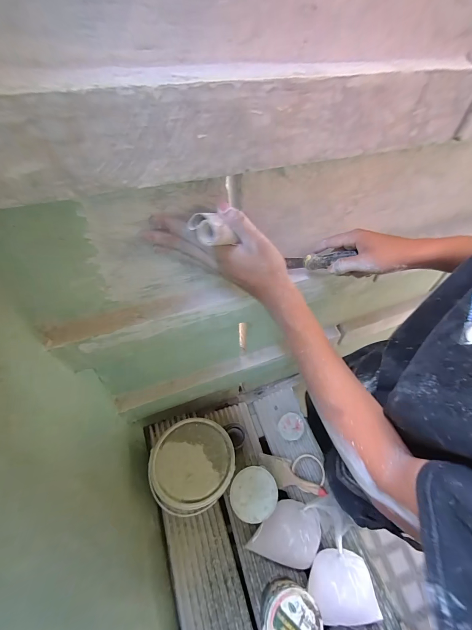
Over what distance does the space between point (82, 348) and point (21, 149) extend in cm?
27.6

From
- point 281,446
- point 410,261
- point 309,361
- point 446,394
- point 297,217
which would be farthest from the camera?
point 281,446

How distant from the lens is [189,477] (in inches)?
23.40

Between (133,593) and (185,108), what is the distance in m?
0.69

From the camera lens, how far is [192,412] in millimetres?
881

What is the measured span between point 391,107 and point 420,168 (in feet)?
0.64

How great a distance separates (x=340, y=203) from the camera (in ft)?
1.39

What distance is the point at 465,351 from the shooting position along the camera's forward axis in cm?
20.8

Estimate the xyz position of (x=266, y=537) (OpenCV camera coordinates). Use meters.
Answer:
(0.080, 0.534, 0.647)

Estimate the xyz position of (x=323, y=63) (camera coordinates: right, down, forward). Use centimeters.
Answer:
(9.2, -25.4, 26.7)

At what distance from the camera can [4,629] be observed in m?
0.23

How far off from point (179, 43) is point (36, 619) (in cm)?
51.3

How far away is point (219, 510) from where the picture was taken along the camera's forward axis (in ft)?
2.40

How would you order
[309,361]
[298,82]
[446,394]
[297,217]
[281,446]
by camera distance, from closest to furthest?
[446,394] → [298,82] → [309,361] → [297,217] → [281,446]

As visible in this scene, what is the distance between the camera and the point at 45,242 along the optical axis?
324mm

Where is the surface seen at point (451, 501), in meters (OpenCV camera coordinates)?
(0.159, 0.135, 0.183)

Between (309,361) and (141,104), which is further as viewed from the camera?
(309,361)

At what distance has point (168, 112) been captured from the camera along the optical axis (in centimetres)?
22.8

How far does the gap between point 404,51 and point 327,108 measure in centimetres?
12.2

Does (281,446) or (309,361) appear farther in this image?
(281,446)

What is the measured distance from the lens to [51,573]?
29.7cm

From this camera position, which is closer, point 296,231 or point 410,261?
point 410,261

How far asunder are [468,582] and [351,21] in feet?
1.52
